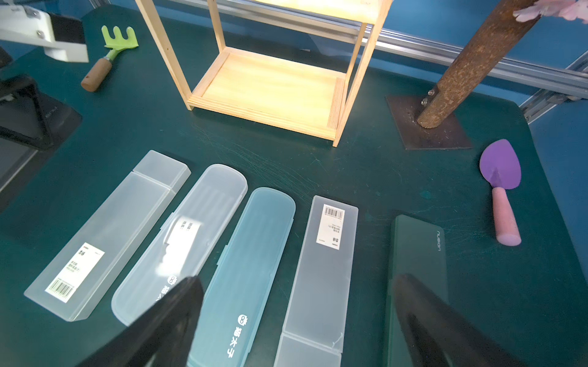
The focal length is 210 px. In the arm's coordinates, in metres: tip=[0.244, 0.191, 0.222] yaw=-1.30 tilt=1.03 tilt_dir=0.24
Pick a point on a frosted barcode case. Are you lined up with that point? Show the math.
Frosted barcode case: at (68, 288)
Where the gripper would land if lowered vertically: (285, 306)
Error right in the image ≈ -0.270 m
Error up in the image ≈ 0.014 m
Image right, in the arm's axes = (cos(yaw), sin(yaw)) = (cos(-1.30), sin(-1.30)) = (0.267, -0.964)
Image up, in the arm's axes = (-sin(yaw), cos(yaw)) = (0.964, 0.267)
Move = error right × image right + error up × image up = -0.270 × (0.267, -0.964) + 0.014 × (0.964, 0.267) = (-0.059, 0.264) m
Goal = tip + move = (0.244, 0.191) + (-0.059, 0.264) = (0.185, 0.455) m
Length of the move = √((-0.059)² + 0.264²) = 0.271 m
Lined up (within 0.02 m)? 0.271 ≥ 0.02, so no
